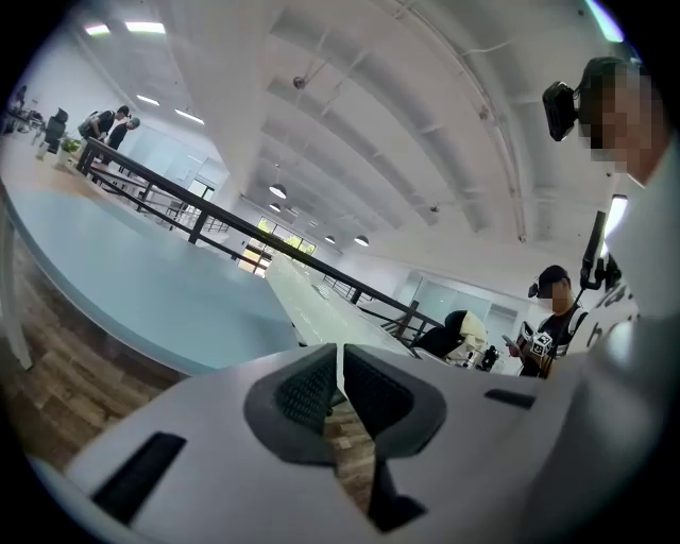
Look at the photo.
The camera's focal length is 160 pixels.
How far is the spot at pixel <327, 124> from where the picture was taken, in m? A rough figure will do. 2.55
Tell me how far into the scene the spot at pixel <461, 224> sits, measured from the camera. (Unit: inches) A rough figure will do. 141
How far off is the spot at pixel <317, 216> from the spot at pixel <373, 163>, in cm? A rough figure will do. 349
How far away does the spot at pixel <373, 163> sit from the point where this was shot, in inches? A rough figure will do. 124
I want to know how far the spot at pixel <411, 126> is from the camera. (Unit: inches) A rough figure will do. 74
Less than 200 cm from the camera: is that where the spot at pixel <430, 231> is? No
